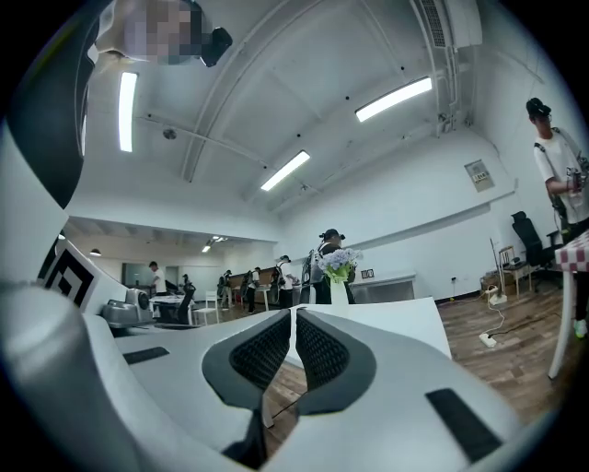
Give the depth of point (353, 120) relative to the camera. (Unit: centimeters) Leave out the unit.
187.8
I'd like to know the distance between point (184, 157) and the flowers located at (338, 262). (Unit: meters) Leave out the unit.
3.415
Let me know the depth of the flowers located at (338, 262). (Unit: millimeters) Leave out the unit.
535
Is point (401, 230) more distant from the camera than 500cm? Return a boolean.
False
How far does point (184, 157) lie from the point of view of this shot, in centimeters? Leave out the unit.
215.6
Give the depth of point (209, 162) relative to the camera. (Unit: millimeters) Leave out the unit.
2440
